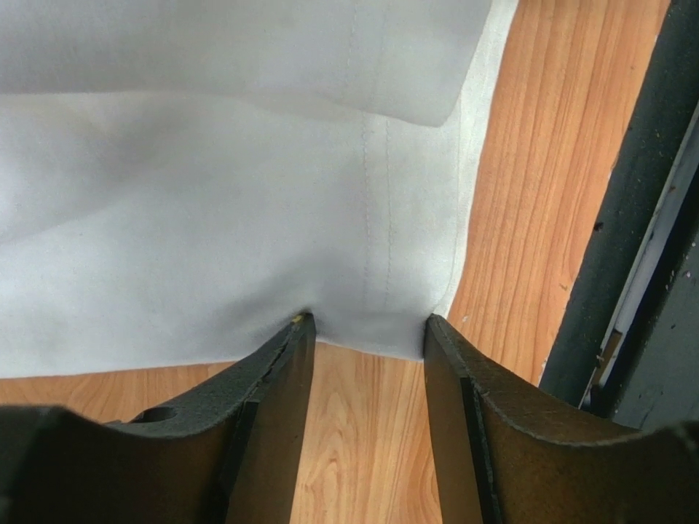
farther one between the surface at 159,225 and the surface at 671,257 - The surface at 671,257.
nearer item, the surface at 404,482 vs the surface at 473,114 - The surface at 473,114.
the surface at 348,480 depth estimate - 194 millimeters.
